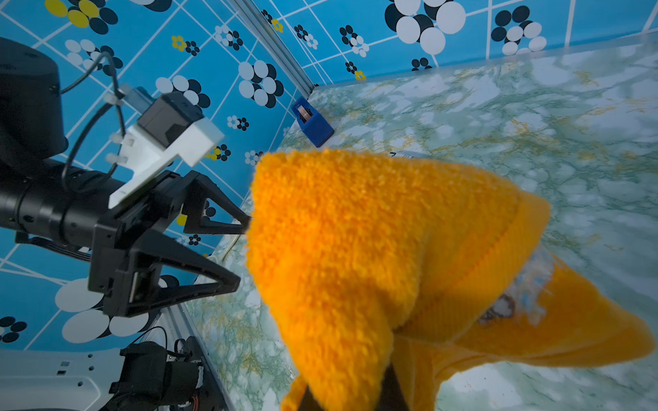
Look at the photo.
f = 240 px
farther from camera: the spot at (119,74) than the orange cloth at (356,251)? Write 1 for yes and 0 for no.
1
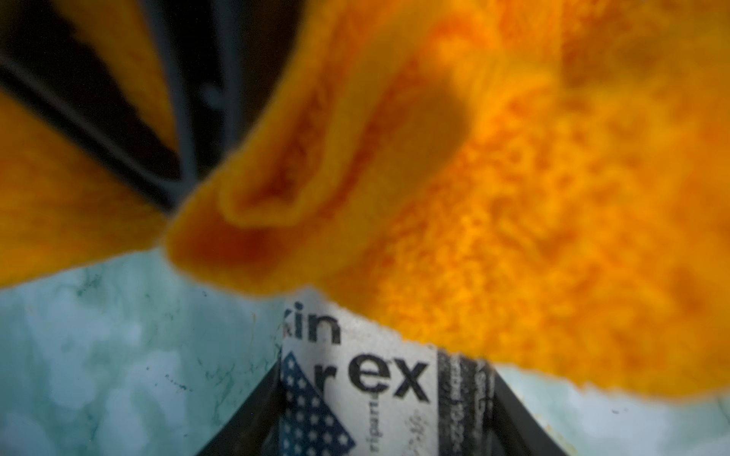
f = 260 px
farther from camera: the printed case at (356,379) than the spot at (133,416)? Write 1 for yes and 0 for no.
0
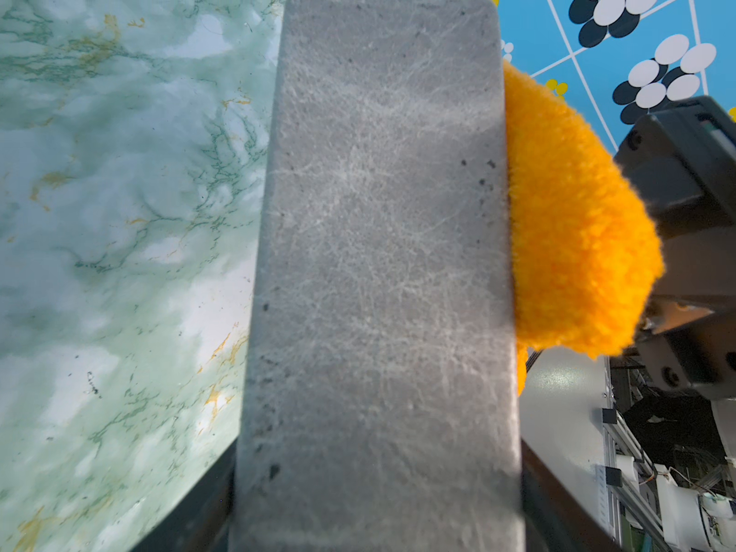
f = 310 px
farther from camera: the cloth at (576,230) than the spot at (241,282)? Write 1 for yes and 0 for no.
0
